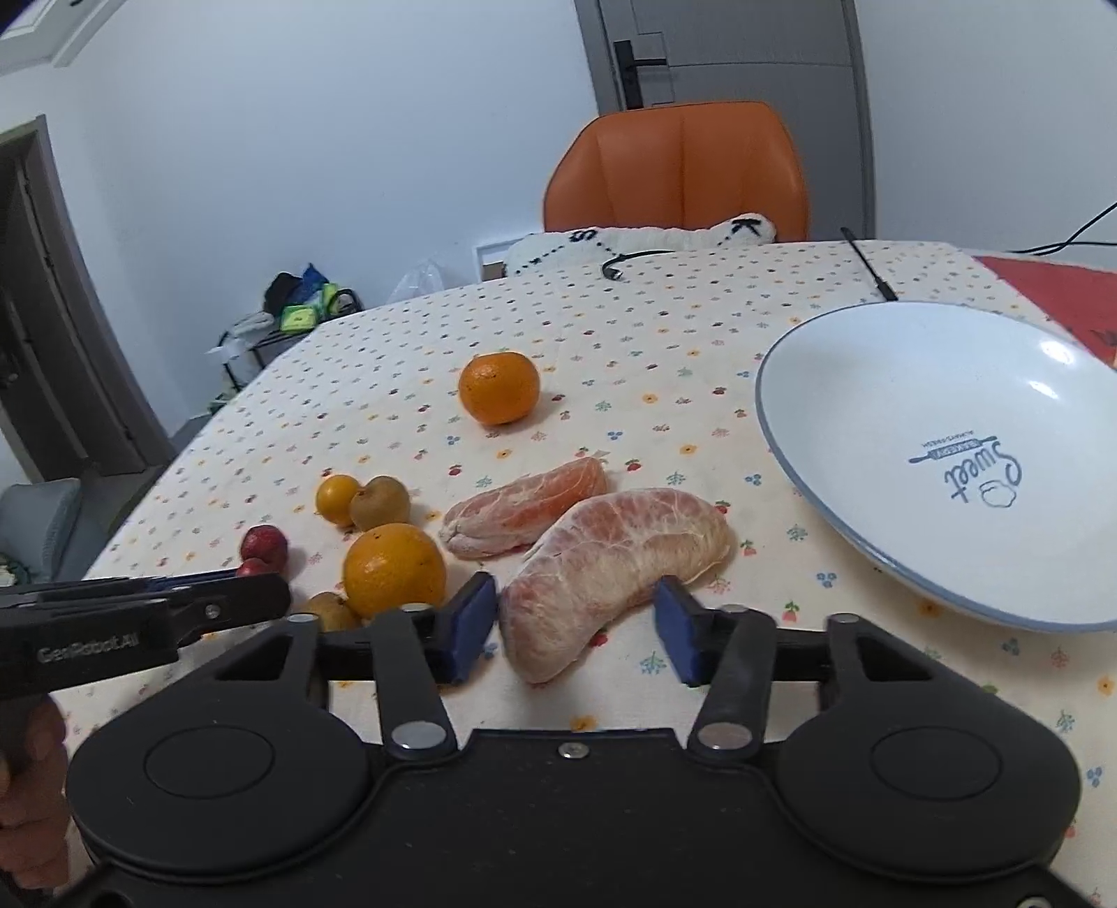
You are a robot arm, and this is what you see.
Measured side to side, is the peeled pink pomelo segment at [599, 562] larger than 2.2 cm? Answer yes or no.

yes

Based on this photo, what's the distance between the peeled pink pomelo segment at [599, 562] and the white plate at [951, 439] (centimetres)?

about 16.8 cm

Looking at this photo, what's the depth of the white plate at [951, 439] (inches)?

about 7.4 in

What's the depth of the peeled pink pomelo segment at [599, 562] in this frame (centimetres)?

about 17.0 cm

